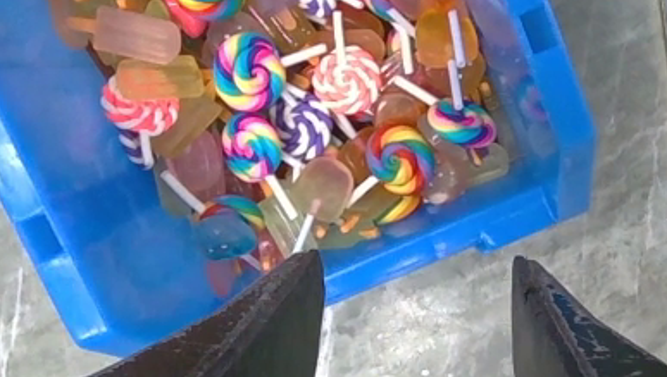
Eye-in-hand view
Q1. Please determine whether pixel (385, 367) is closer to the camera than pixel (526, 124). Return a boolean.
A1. False

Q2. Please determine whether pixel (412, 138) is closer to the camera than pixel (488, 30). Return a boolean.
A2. False

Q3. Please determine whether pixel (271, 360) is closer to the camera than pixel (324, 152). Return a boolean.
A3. True

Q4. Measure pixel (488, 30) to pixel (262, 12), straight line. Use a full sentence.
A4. The 3D distance between pixel (488, 30) and pixel (262, 12) comes to 8.5 centimeters.

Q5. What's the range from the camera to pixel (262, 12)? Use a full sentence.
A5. The camera is separated from pixel (262, 12) by 27.0 centimeters.

